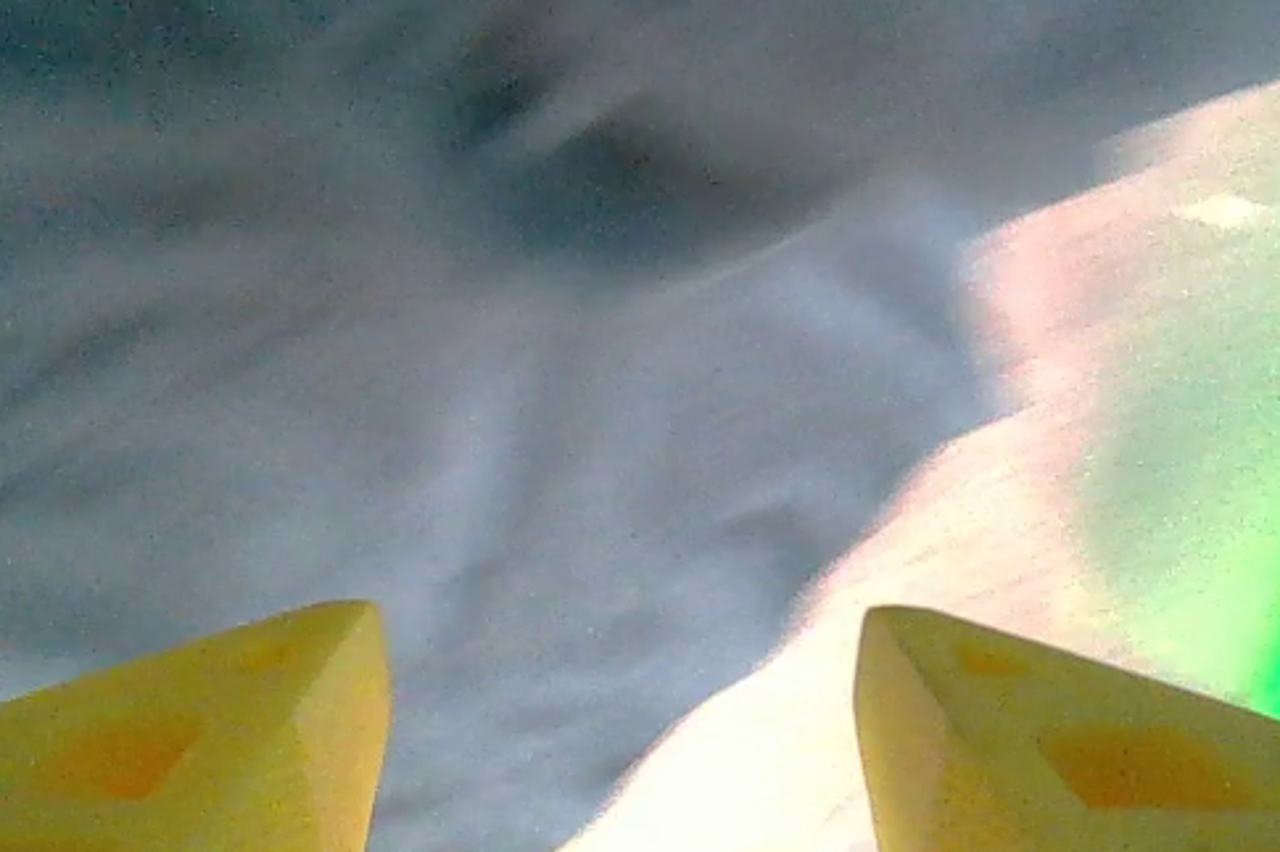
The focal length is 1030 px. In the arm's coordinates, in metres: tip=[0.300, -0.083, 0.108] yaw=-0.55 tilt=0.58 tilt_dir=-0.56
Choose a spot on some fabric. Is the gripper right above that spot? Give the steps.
Fabric: pixel (555, 175)
Where the gripper would land: (296, 261)
Offset right in the image ~ 0.047 m
Offset up in the image ~ 0.005 m
Image right, in the arm's axes = (cos(yaw), sin(yaw)) = (cos(-0.55), sin(-0.55)) = (0.853, -0.523)
Image up, in the arm's axes = (-sin(yaw), cos(yaw)) = (0.523, 0.853)
Move = offset right * image right + offset up * image up = 0.047 * (0.853, -0.523) + 0.005 * (0.523, 0.853) = (0.043, -0.020) m
Goal = tip + move = (0.300, -0.083) + (0.043, -0.020) = (0.343, -0.103) m
Length of the move = sqrt(0.043**2 + (-0.020)**2) = 0.047 m
Lined up (within 0.02 m)? 0.047 >= 0.02, so no
